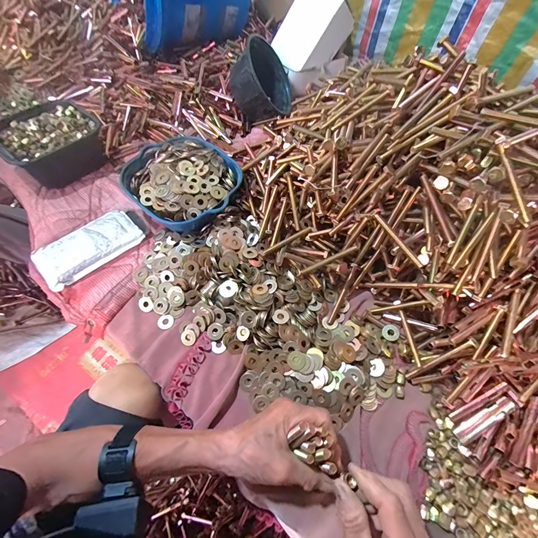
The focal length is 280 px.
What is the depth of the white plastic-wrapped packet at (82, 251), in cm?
49.3
